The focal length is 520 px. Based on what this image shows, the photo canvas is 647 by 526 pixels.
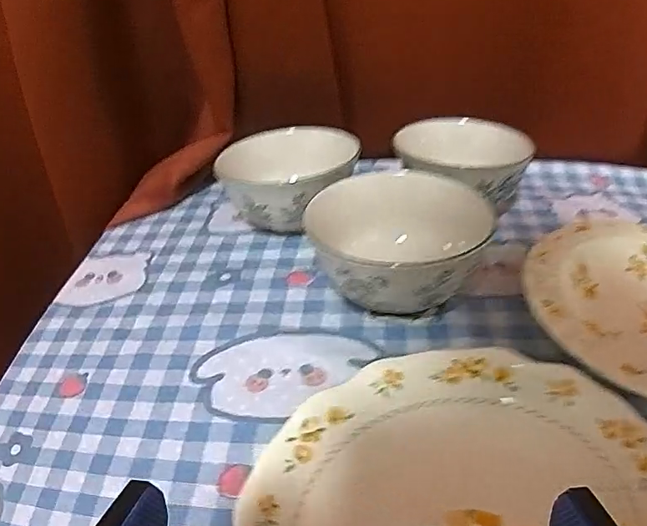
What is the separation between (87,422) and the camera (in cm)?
30.3

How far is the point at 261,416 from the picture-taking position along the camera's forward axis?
297 millimetres

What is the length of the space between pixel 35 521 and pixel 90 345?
153 millimetres

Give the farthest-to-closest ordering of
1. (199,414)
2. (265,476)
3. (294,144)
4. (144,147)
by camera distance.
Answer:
(144,147) > (294,144) > (199,414) > (265,476)

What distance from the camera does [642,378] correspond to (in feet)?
0.805

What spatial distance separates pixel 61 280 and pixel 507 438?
59.0cm

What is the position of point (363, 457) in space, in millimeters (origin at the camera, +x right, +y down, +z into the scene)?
(20, 99, 248)

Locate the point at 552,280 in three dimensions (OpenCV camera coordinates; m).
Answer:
(0.156, 0.008, 0.328)

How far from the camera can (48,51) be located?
0.467m

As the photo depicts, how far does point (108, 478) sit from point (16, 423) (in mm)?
101

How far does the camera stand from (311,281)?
15.96 inches

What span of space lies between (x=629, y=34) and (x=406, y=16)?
0.249 meters

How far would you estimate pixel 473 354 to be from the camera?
0.893 feet

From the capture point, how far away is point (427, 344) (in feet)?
1.096

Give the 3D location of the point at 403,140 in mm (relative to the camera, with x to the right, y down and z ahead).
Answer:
(73, -116, 468)

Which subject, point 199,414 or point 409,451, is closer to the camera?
point 409,451

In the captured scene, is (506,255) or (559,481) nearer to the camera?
(559,481)

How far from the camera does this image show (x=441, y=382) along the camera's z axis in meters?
0.270

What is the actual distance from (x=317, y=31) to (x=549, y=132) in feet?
0.931

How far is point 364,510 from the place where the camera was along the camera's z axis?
227mm

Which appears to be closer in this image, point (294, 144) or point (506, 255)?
point (506, 255)

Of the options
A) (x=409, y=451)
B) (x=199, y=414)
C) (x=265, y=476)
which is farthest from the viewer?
(x=199, y=414)

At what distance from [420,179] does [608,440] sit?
0.757ft
